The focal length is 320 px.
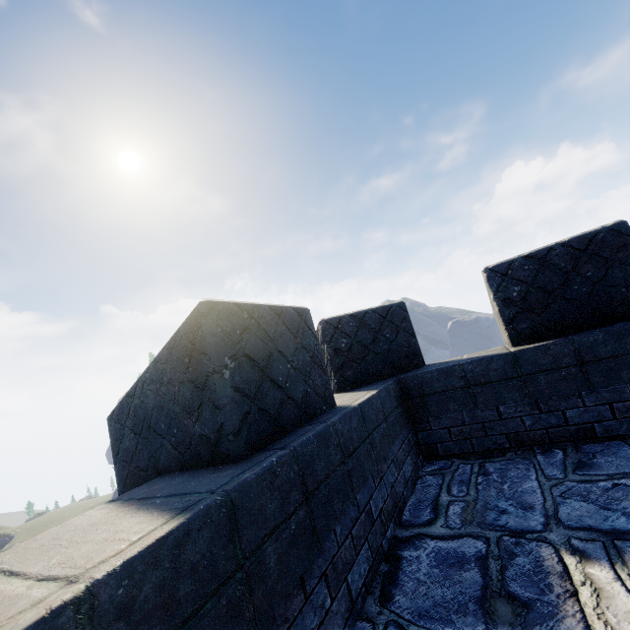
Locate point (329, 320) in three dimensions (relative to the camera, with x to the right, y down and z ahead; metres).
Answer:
(0.19, 0.07, 4.19)

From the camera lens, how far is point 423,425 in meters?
3.77

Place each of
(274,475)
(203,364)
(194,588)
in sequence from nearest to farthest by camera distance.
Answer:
(194,588) < (274,475) < (203,364)

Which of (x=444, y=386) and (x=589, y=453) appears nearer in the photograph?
(x=589, y=453)

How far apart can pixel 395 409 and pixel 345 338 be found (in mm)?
1136

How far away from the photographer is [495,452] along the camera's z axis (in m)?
3.42

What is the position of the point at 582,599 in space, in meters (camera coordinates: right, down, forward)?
(1.29, 1.38, 1.52)

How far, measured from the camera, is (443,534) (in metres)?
2.32

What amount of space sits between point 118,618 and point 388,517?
2119 mm

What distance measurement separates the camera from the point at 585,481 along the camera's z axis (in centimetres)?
246

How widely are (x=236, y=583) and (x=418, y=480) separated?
2608 mm

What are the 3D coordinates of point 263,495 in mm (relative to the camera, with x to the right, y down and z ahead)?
(-239, 836, 1458)

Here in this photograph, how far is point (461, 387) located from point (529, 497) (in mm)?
1270

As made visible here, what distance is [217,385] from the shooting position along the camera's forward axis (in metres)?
1.84

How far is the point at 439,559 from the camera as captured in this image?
6.78 feet

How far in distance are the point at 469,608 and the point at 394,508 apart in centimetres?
101

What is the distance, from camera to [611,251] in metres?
3.20

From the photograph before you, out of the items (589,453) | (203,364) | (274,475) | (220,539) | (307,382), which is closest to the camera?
(220,539)

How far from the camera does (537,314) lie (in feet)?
11.4

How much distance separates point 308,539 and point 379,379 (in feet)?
8.94

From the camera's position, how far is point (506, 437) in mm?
3373

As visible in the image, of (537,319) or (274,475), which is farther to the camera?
(537,319)

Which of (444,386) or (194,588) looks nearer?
(194,588)
